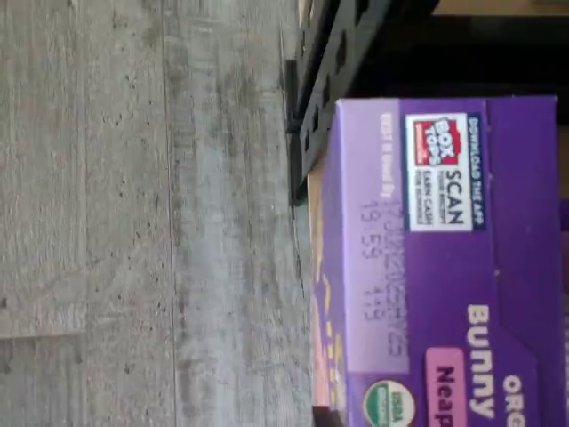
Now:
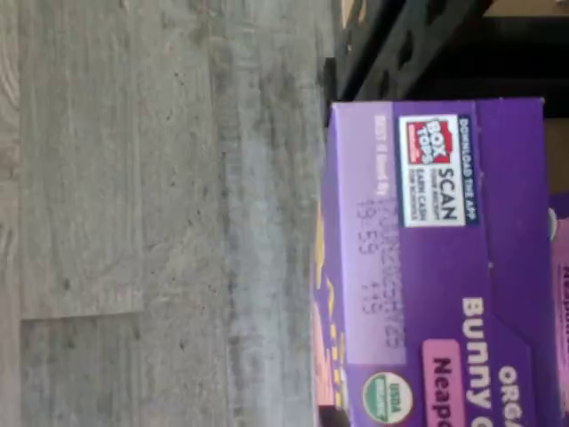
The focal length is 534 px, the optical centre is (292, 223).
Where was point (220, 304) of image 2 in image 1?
[171, 324]
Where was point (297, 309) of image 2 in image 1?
[254, 329]
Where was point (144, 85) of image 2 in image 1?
[92, 88]
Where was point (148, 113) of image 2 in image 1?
[95, 118]
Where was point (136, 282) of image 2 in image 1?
[79, 300]
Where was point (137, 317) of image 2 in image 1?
[79, 338]
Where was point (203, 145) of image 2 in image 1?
[154, 152]
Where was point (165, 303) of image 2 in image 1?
[110, 323]
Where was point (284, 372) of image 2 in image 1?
[239, 398]
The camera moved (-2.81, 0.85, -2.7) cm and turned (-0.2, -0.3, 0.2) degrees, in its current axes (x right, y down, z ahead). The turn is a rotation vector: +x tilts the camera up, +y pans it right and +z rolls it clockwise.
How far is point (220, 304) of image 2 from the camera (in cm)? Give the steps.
In image 1: (171, 324)
Lens distortion: small
Corrected for the turn = (171, 324) rotated by (0.2, 0.3, -0.2) degrees = (174, 322)
Disparity in x = 174 - 220 = -46 px
Pixels from centre = 174 - 292 = -118 px
Depth = (focal length × move right - pixels from centre × move ahead) / disparity = (534 × (-2.81) - (-118) × (-2.7)) / (-46) = (-1500.54 - 318.6) / (-46) = -1819.14 / (-46) = 39.5 cm
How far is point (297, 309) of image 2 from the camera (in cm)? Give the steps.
In image 1: (254, 329)
Lens distortion: small
Corrected for the turn = (254, 329) rotated by (0.2, 0.3, -0.2) degrees = (257, 327)
Disparity in x = 257 - 297 = -40 px
Pixels from centre = 257 - 292 = -35 px
Depth = (focal length × move right - pixels from centre × move ahead) / disparity = (534 × (-2.81) - (-35) × (-2.7)) / (-40) = (-1500.54 - 94.5) / (-40) = -1595.04 / (-40) = 39.9 cm
